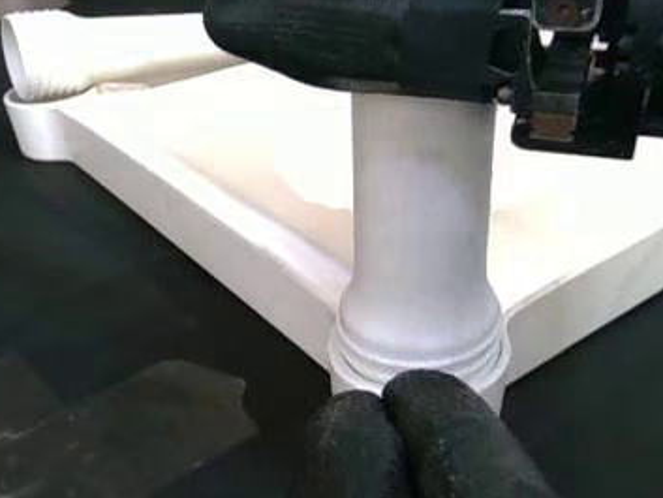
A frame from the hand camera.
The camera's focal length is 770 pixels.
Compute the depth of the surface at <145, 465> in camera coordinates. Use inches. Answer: about 8.4 in
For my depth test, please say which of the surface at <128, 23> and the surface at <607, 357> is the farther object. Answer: the surface at <128, 23>
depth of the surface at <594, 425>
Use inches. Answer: about 8.7 in
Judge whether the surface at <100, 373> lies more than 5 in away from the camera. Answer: yes
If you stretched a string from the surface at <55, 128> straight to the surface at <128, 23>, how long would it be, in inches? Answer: about 2.7 in
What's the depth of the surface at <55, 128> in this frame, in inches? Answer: about 15.9 in
